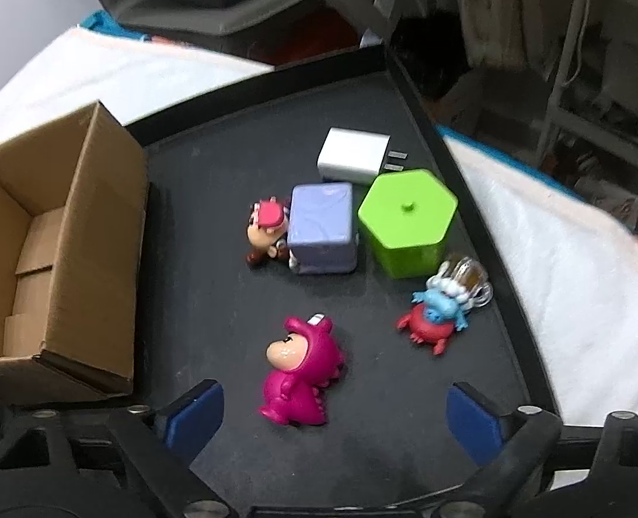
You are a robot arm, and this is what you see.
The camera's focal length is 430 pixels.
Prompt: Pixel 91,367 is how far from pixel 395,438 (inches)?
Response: Going straight from pixel 395,438 to pixel 91,367 covers 6.9 in.

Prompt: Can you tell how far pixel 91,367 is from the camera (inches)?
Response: Relative to the camera, pixel 91,367 sits at a depth of 8.5 in.

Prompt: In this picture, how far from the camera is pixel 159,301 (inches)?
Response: In this image, the depth of pixel 159,301 is roughly 11.7 in.

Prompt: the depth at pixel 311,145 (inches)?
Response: The estimated depth of pixel 311,145 from the camera is 13.3 in.

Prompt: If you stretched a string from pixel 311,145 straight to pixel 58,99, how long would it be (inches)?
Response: Taking depth into account, pixel 311,145 and pixel 58,99 are 16.4 in apart.

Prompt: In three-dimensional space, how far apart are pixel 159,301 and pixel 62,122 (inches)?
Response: Pixel 159,301 and pixel 62,122 sit about 6.4 in from each other.

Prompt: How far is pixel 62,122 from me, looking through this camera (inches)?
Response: The z-distance from the camera to pixel 62,122 is 11.2 in.

